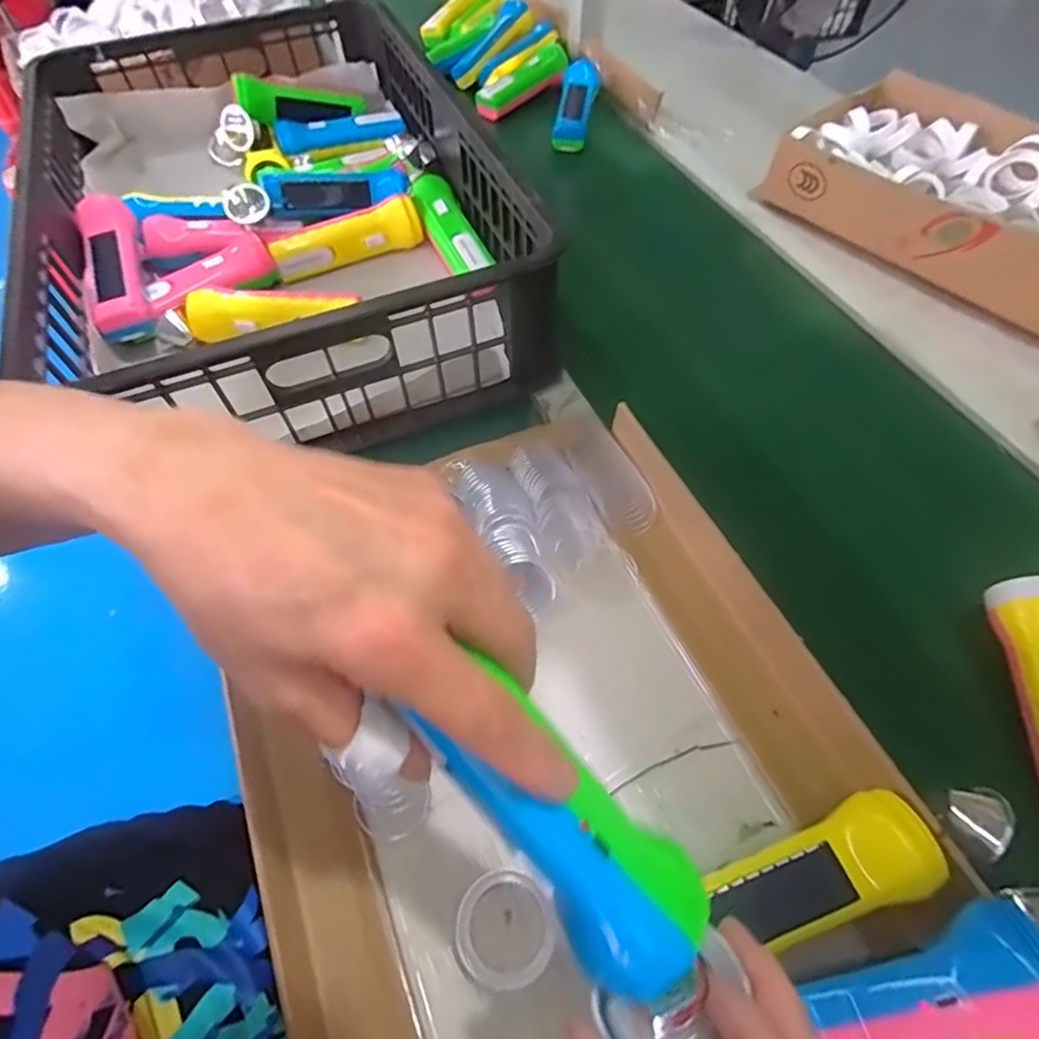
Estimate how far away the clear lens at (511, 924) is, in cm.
32.6
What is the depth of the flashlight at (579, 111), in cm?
83.8
